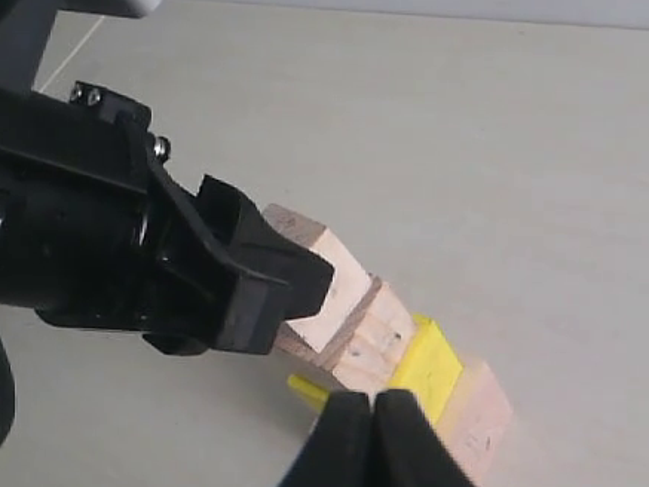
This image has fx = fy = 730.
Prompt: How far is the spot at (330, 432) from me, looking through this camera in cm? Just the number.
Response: 9.9

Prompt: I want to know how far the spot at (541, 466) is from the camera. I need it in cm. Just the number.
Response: 44.3

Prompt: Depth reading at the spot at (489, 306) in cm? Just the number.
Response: 51.9

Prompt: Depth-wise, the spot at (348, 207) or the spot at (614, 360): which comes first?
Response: spot at (614, 360)

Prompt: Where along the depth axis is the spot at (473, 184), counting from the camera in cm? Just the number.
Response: 58.7

